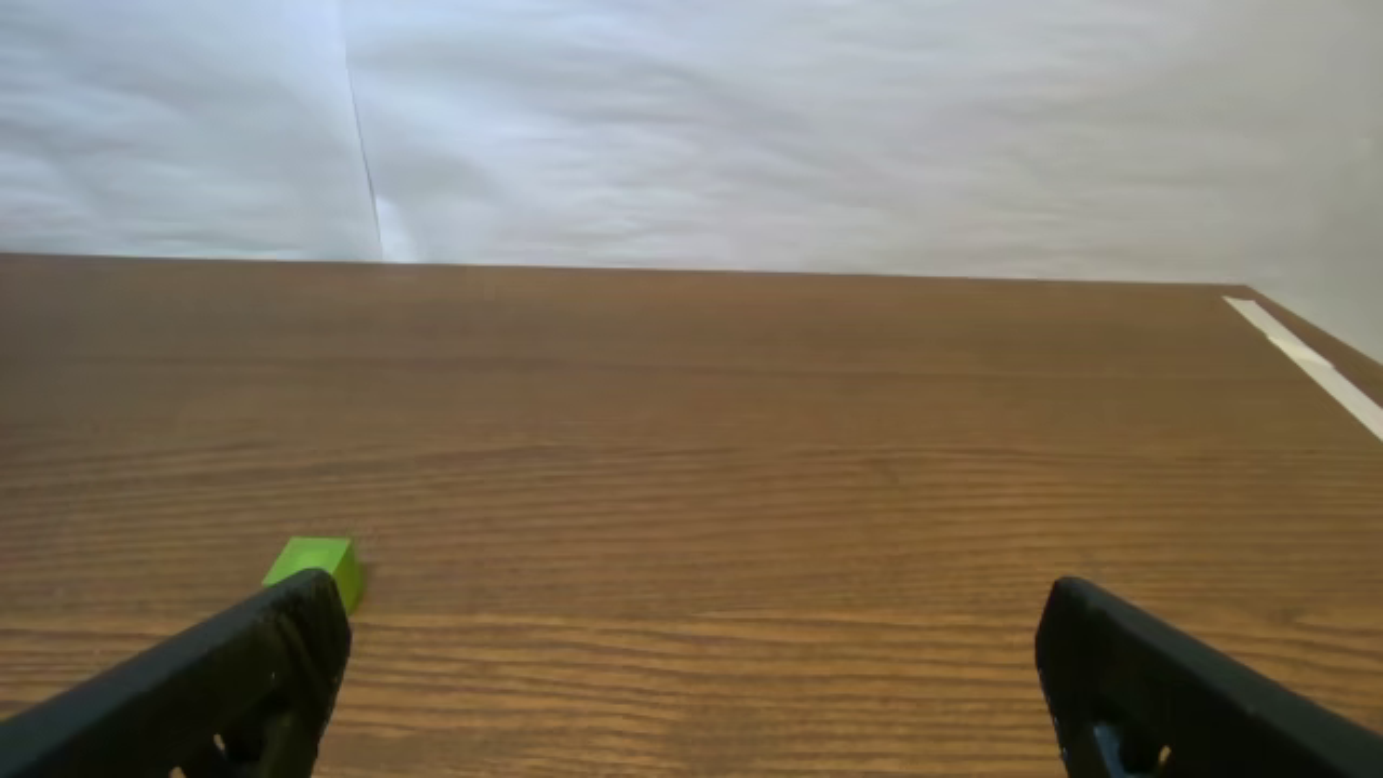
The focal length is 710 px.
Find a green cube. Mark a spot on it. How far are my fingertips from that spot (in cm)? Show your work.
Where the fingertips would meet: pixel (690, 614), depth ≈ 9.9 cm
Green cube: pixel (310, 552), depth ≈ 30.4 cm
Ahead = object depth - fingertip depth = 30.4 - 9.9 = 20.5 cm
Right of the fingertips ≈ -16.3 cm
Down from the fingertips ≈ 3.7 cm
Straight-line distance = √(ahead² + right² + down²) = √(20.5² + (-16.3)² + 3.7²) = 26.5 cm
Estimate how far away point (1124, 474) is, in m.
0.415
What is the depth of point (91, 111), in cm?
55.4
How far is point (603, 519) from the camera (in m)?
0.365
